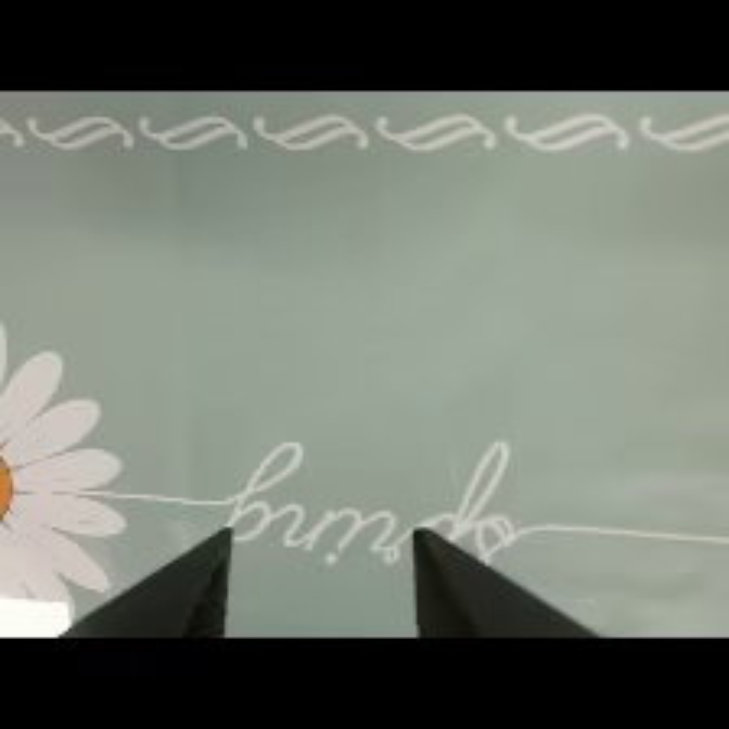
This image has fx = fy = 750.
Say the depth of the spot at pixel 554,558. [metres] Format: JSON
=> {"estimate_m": 0.242}
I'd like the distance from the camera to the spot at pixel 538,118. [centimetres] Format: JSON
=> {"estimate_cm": 20.7}
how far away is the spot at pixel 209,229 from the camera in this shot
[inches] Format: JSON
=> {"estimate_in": 9.2}
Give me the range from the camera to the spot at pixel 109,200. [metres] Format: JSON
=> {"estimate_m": 0.236}
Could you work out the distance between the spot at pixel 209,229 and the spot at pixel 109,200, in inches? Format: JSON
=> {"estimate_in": 1.3}
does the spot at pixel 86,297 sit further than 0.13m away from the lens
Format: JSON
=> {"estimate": true}
